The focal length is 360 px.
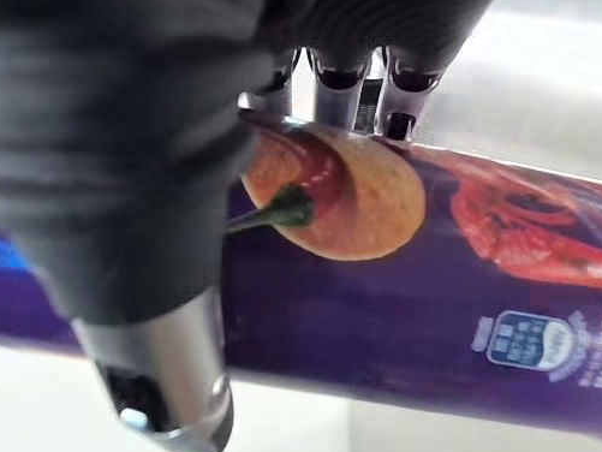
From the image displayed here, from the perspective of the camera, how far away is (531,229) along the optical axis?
96 mm

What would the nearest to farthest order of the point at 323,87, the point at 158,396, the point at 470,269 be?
the point at 158,396 < the point at 470,269 < the point at 323,87

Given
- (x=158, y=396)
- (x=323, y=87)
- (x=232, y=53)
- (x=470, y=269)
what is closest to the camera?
(x=232, y=53)

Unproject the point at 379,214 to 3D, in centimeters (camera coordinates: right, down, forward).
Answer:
(1.9, -0.3, 9.0)

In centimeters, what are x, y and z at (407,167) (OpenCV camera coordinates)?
(2.8, -1.5, 9.8)

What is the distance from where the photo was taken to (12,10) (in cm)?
3.6

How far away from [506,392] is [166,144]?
9.7 cm

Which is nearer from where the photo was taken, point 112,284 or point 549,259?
point 112,284

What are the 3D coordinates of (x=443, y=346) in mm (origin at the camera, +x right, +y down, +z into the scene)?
(33, 28, 89)

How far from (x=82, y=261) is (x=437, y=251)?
0.075 m

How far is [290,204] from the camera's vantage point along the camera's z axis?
3.39 inches

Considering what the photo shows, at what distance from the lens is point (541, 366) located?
9.1 centimetres

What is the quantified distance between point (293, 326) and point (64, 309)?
4.8 cm

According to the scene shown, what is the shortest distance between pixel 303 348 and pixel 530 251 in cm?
6.0

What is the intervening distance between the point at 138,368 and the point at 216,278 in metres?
0.021

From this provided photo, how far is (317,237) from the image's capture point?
8.6cm

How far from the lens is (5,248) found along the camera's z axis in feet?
0.249

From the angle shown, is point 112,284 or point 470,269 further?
point 470,269

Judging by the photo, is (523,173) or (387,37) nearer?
(387,37)

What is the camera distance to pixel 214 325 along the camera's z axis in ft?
0.231

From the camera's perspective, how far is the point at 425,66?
0.312 ft

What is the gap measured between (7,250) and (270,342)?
63 mm

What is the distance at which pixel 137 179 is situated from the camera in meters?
0.047
